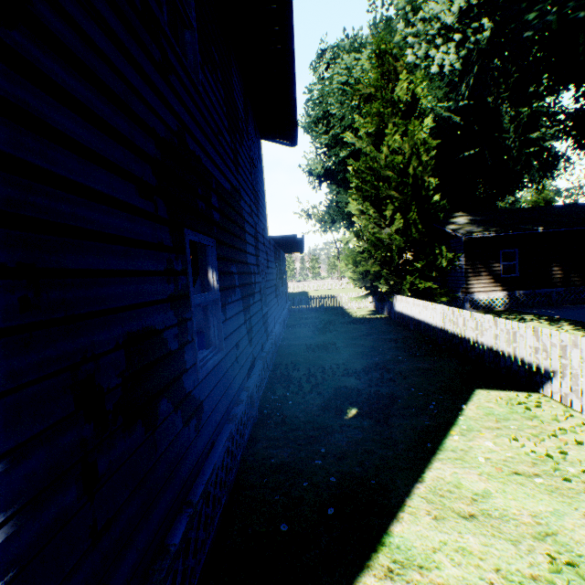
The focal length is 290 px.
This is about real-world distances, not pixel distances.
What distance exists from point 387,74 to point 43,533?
67.4ft

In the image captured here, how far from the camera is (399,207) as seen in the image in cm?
1577

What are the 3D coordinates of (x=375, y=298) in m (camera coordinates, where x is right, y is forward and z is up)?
(5.87, 20.75, -0.42)

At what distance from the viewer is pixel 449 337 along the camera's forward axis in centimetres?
1035

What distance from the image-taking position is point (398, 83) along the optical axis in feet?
50.1

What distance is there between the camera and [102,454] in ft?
5.35

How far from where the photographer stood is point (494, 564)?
2.91m

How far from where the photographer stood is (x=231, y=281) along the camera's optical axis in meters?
4.82

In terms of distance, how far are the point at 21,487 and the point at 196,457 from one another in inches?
76.7

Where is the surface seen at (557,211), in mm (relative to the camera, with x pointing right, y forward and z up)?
(17811, 19688, 5445)

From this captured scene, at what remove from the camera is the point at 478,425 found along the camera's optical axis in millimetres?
5395

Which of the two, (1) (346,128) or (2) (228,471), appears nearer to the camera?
(2) (228,471)

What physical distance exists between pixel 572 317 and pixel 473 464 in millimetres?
14375

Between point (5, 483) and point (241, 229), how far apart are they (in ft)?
17.2

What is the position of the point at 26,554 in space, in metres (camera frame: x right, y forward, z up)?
(-1.07, 1.17, -1.05)

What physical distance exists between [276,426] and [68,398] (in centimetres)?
503

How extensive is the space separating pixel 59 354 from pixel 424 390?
7397mm

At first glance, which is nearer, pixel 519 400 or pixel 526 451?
pixel 526 451

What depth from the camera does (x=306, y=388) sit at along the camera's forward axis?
305 inches

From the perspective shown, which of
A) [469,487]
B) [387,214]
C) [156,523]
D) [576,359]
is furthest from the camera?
[387,214]

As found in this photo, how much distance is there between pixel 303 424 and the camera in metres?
5.88

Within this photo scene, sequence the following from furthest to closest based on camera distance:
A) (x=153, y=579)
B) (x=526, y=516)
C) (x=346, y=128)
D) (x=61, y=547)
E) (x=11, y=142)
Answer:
(x=346, y=128) > (x=526, y=516) > (x=153, y=579) > (x=61, y=547) > (x=11, y=142)

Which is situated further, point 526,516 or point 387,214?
point 387,214
